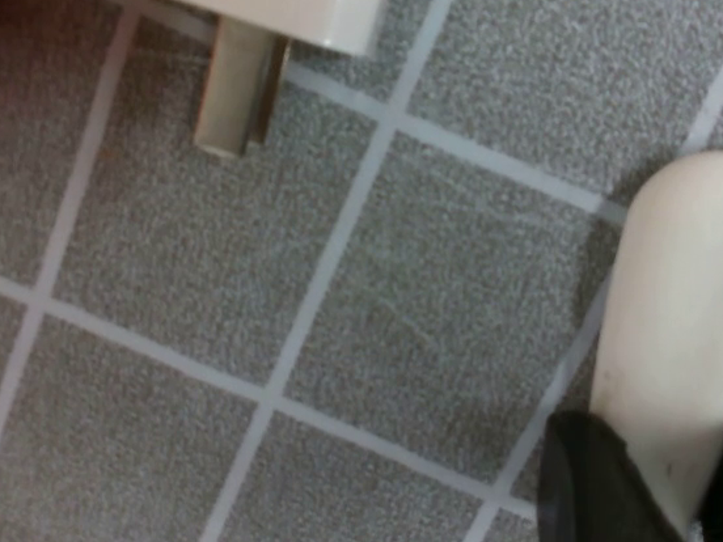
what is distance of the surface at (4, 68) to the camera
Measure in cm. 13 centimeters
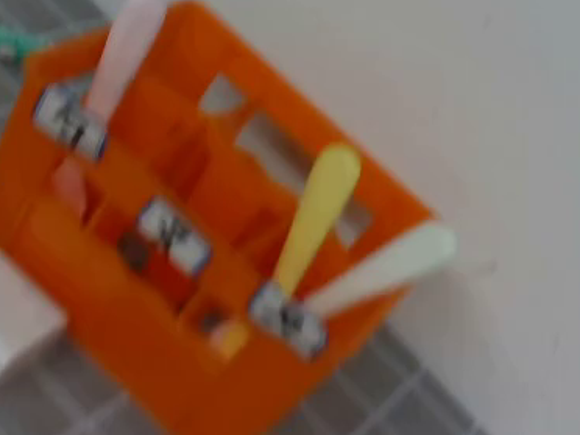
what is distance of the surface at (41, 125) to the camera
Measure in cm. 43 centimeters
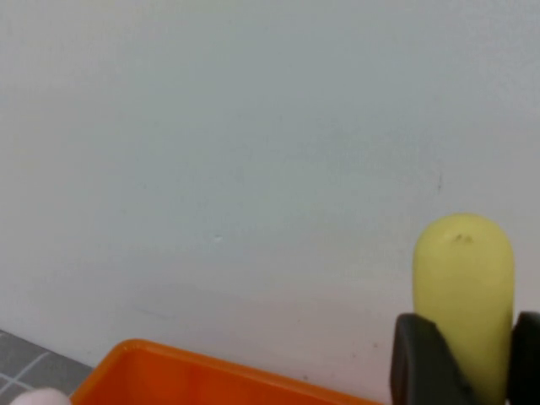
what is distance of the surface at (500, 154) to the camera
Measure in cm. 23 centimeters
